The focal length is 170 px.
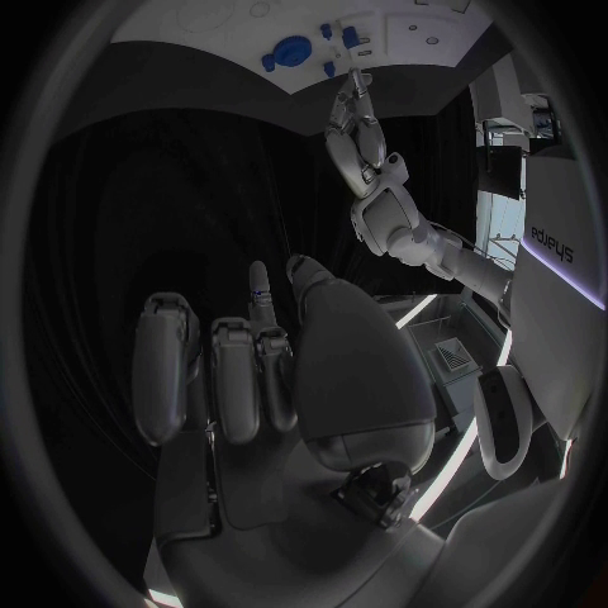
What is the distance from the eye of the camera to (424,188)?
84.6cm

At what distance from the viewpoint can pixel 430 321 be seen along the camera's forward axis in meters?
2.934

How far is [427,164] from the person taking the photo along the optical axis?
0.757 m

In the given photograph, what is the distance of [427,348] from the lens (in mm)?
2393

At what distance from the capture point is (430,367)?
2.114 m
